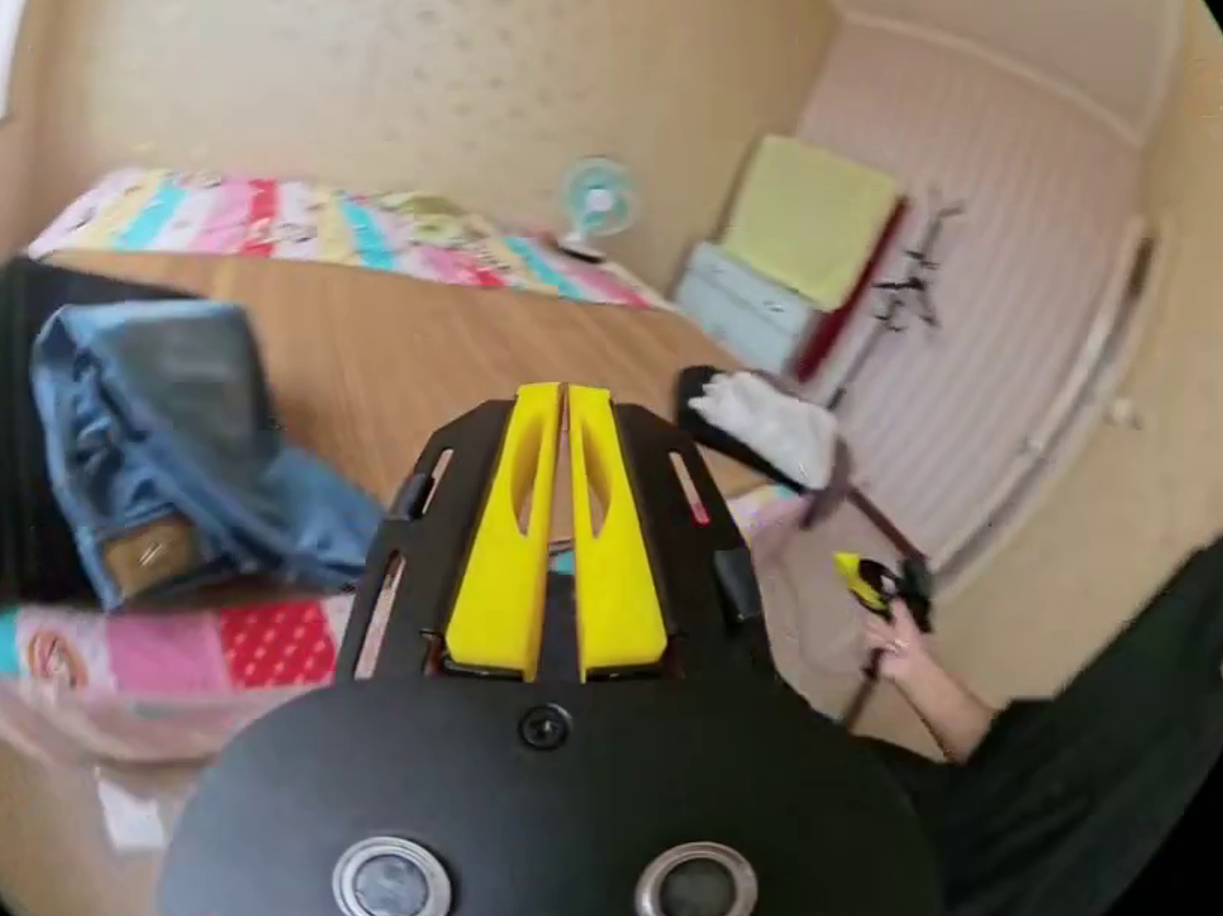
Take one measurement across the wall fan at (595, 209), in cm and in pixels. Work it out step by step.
Real size: about 35.9 cm
Opposite edges: (564, 206), (635, 215)
Size in pixels = sqrt((635 - 564)^2 + (215 - 206)^2) = 72 px
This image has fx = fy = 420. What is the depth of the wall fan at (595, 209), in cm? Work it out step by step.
Distance from the camera = focal length * real size / size in pixels = 420 * 35.9 / 72 = 209.4 cm
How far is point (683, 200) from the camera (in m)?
2.704
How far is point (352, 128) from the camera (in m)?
1.478
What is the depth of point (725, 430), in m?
1.105
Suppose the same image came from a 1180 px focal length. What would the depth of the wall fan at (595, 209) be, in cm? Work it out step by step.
Distance from the camera = focal length * real size / size in pixels = 1180 * 35.9 / 72 = 588.4 cm
